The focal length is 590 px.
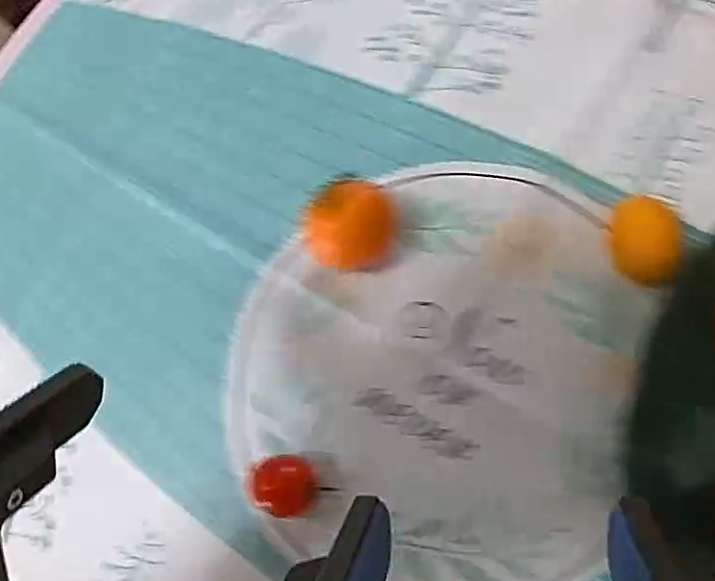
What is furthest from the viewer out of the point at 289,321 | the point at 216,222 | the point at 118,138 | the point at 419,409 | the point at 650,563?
the point at 118,138

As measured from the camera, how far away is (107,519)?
27.3cm

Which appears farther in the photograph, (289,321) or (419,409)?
(289,321)

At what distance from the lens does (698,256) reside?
20.2cm

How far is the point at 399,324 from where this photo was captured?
257 millimetres

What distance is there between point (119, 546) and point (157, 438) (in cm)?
6.2

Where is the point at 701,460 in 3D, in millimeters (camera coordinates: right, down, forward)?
(129, 64, 188)

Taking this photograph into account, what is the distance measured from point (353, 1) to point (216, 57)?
0.304 feet

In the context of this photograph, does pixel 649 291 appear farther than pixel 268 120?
No

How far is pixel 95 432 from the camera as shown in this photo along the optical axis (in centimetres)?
29.1

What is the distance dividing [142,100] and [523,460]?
324 millimetres

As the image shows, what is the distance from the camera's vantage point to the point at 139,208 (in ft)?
1.082

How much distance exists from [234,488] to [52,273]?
0.191 m

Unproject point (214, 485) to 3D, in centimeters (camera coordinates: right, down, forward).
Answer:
(-7.0, 8.8, 26.0)

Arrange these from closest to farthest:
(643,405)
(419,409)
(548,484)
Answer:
1. (643,405)
2. (548,484)
3. (419,409)

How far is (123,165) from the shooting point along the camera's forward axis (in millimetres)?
348

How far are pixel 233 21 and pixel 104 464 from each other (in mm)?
283

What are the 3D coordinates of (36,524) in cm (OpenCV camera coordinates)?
(-19.6, 12.5, 28.8)

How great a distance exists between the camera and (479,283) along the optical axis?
252 millimetres

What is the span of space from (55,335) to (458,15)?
297 millimetres

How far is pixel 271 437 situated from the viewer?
0.258 meters

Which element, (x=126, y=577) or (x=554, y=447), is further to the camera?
(x=126, y=577)

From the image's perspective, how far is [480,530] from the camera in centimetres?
21.8
